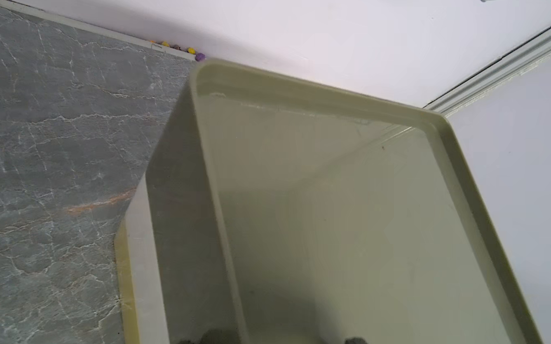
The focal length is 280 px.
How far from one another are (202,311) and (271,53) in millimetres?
438

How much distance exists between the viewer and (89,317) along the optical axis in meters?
0.213

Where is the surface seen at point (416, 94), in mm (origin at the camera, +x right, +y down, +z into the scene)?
(338, -172, 705)

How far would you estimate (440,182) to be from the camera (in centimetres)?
18.5

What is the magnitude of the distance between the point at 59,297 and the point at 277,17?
393mm

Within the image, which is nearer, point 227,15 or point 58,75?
point 58,75

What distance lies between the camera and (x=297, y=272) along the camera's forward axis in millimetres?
102

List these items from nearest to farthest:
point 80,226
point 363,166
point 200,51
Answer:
point 363,166 < point 80,226 < point 200,51

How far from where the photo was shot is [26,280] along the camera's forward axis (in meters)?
0.200

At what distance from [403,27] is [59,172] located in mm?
518

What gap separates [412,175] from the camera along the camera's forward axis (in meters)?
0.170

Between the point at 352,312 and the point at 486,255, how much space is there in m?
0.128

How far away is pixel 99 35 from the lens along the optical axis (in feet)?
1.044

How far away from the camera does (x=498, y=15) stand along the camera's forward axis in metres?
0.513

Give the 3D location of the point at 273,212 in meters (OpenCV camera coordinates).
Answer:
(-0.001, 0.015, 0.106)

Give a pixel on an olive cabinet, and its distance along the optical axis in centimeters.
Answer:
(359,233), 12.6 centimeters

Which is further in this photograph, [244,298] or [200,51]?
[200,51]

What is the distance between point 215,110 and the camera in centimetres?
10.9
